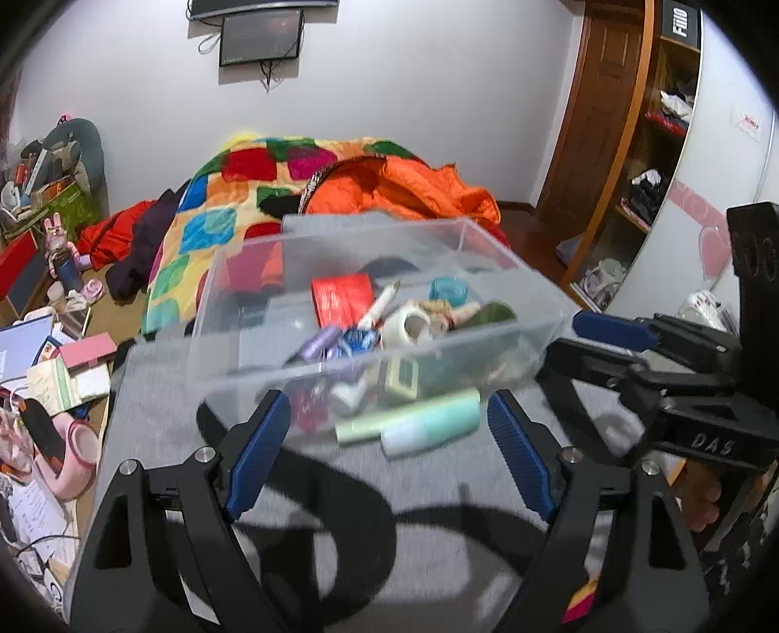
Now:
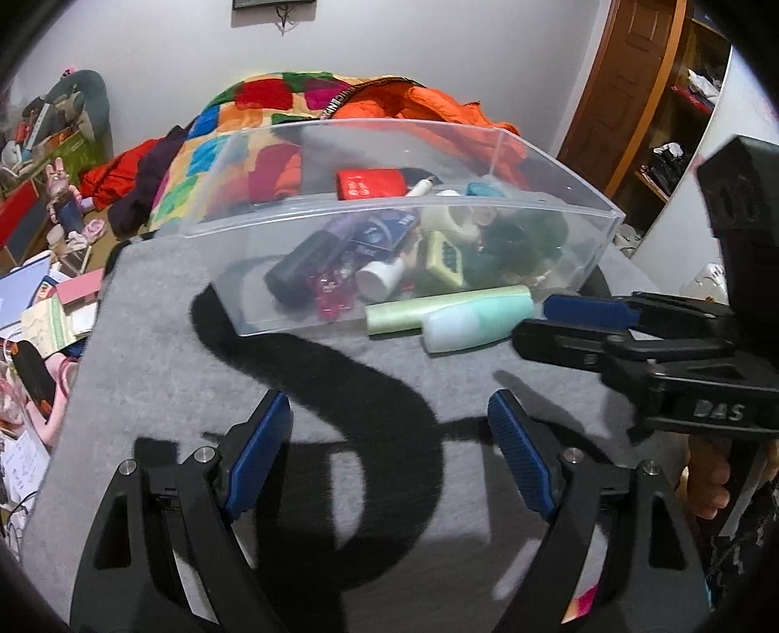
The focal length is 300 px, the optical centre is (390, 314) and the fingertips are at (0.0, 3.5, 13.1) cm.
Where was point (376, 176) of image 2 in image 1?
[346, 284]
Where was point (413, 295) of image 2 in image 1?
[375, 407]
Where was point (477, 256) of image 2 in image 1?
[433, 364]
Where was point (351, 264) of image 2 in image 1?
[324, 383]
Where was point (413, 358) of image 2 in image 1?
[375, 461]
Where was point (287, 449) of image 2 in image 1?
[281, 532]
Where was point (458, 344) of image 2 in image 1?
[411, 449]
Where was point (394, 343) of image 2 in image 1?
[361, 449]
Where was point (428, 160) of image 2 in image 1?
[402, 243]
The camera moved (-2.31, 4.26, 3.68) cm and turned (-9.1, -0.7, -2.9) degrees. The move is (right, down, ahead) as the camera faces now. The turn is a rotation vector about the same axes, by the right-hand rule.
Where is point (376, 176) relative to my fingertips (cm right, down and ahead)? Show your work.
Match in image 1: (346, 284)
Lens distortion: too large to triangulate
Depth by eye ≈ 22.8 cm
Right of the camera ≈ -1.2 cm
Down from the camera ≈ -11.4 cm
Offset = (right, down, depth) - fingertips = (-1.2, -11.4, 22.8) - (0.0, 3.5, 13.1) = (-1.2, -14.9, 9.7) cm
Is that point where the fingertips would close? no
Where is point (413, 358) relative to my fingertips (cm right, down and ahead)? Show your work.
Match in image 1: (375, 461)
Lens distortion: too large to triangulate
Depth by eye ≈ 15.2 cm
Right of the camera = (x - centre x) · depth / focal length = (413 - 390) · 15.2 / 300 = 1.2 cm
Down from the camera = (y - centre y) · depth / focal length = (358 - 314) · 15.2 / 300 = 2.2 cm
Offset = (right, down, depth) - fingertips = (1.2, 2.2, 15.2) - (0.0, 3.5, 13.1) = (1.2, -1.3, 2.1) cm
Is that point where the fingertips would close? no
